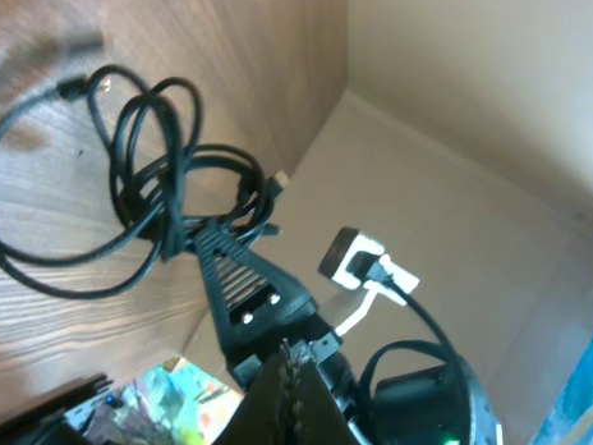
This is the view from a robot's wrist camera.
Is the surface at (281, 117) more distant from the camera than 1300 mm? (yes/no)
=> no
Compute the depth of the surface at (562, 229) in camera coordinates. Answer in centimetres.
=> The depth is 95.5 cm.
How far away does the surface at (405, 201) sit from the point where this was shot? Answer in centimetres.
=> Maybe 99.6 cm.
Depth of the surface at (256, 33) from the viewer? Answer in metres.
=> Roughly 0.491 m.
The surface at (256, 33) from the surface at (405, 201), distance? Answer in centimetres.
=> About 61.7 cm.
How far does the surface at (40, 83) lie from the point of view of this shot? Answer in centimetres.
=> About 27.1 cm from the camera.
